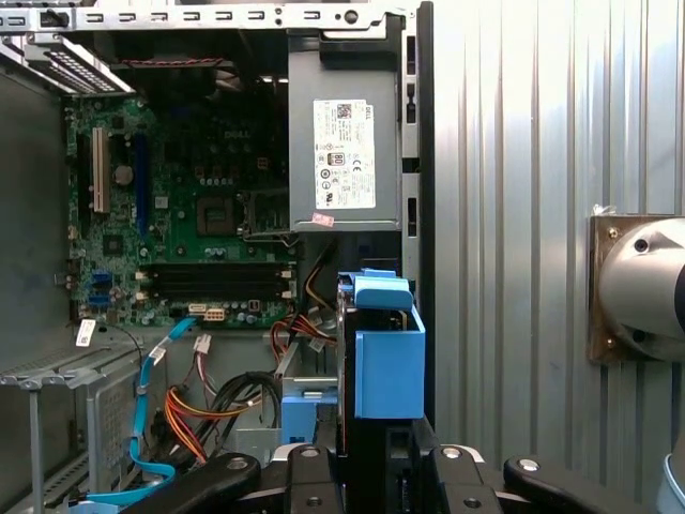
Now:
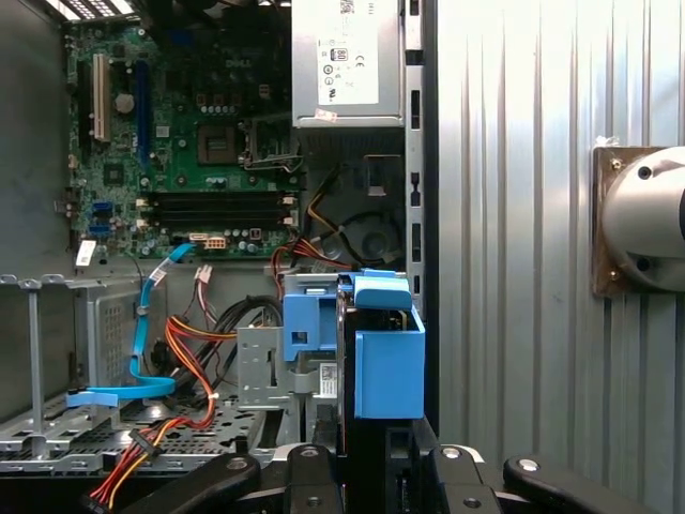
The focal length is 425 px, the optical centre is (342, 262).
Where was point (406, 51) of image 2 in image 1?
[402, 159]
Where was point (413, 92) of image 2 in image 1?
[410, 200]
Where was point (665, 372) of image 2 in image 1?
[661, 437]
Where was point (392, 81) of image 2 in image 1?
[389, 186]
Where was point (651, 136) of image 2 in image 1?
[648, 201]
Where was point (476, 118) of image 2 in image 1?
[474, 186]
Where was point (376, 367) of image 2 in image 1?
moved
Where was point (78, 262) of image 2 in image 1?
[78, 343]
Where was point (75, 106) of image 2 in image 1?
[74, 177]
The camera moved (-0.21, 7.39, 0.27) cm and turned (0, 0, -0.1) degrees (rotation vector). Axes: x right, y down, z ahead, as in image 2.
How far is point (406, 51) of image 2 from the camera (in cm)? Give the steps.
Same point in image 1: (402, 159)
Lens distortion: small
With the camera's turn undone = (402, 159) rotated by (0, 0, 0.1) degrees = (402, 159)
Parallax in y = 159 - 51 = 108 px
Pixels from centre = 159 - 262 = -103 px
Depth = (focal length * move down - pixels from centre * move ahead) / parallax = (425 * 7.39 - (-103) * 0.27) / 108 = (3140.75 - (-27.81)) / 108 = 3168.56 / 108 = 29.3 cm
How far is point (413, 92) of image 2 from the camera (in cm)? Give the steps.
Same point in image 1: (410, 200)
Lens distortion: small
With the camera's turn undone = (410, 200) rotated by (0, 0, 0.1) degrees = (410, 200)
Parallax in y = 200 - 92 = 108 px
Pixels from centre = 200 - 262 = -62 px
Depth = (focal length * move down - pixels from centre * move ahead) / parallax = (425 * 7.39 - (-62) * 0.27) / 108 = (3140.75 - (-16.74)) / 108 = 3157.49 / 108 = 29.2 cm
